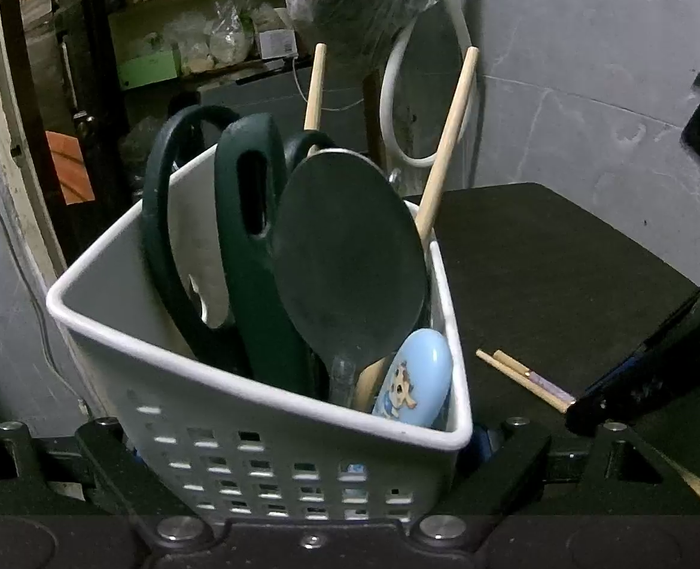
camera depth of the perforated white plastic basket at (260, 453):
3 in.
the point at (566, 314) or the point at (574, 110) farther away:
The point at (574, 110).
closer to camera (the point at (322, 171) vs the point at (505, 39)):
The point at (322, 171).
measured depth of the point at (616, 432):
3 in.
the perforated white plastic basket at (260, 453) / the point at (505, 39) distance:
28 in.
